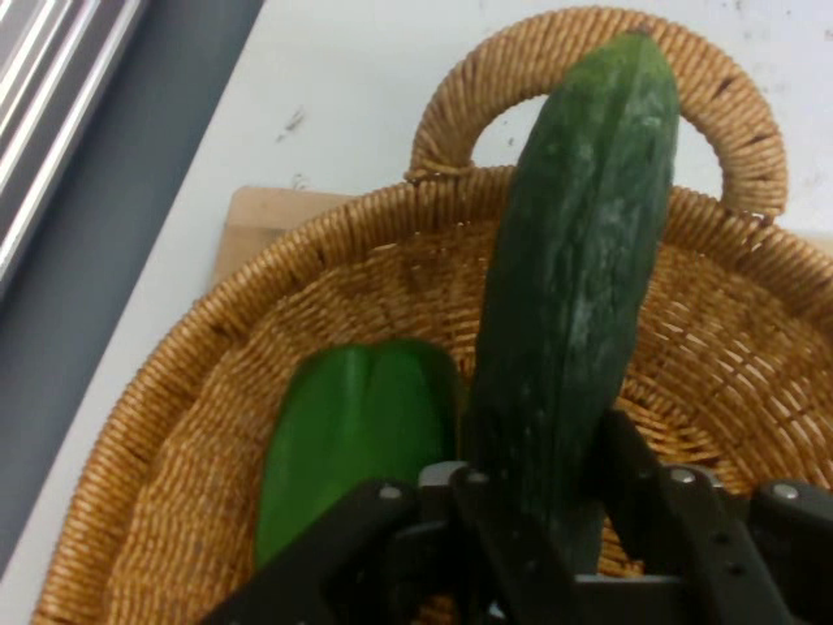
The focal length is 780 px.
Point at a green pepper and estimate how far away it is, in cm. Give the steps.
Position in the image: (348, 444)
Edge pixels: (264, 474), (456, 367)
Size in the image = sqrt((456 - 264)^2 + (474 - 367)^2) = 220 px
Actual size ≈ 6.8 cm
Distance = focal length * actual size / size in the image = 780 * 6.8 / 220 = 24.1 cm
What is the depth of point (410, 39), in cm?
37.2
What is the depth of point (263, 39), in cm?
38.5
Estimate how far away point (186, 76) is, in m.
0.433
